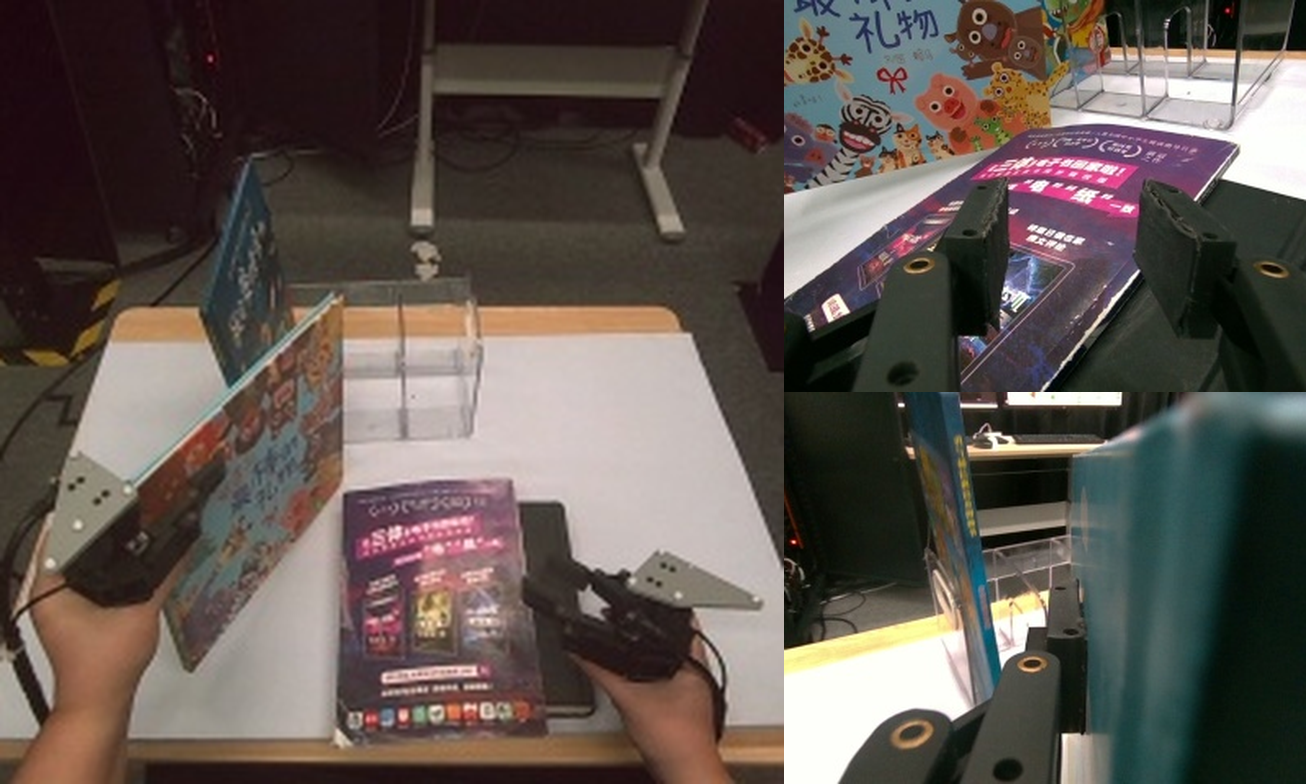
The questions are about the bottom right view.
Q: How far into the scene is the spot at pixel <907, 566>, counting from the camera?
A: Approx. 175.7 cm
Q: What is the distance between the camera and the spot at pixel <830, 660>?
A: Approx. 43.7 cm
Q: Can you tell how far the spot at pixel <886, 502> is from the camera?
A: Approx. 160.7 cm
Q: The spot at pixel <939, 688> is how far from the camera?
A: Approx. 44.7 cm
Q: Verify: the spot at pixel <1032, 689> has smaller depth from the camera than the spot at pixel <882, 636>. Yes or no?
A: Yes
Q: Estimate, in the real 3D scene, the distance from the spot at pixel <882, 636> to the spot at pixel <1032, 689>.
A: Approx. 49.5 cm
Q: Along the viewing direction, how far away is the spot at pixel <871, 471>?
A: Approx. 156.7 cm
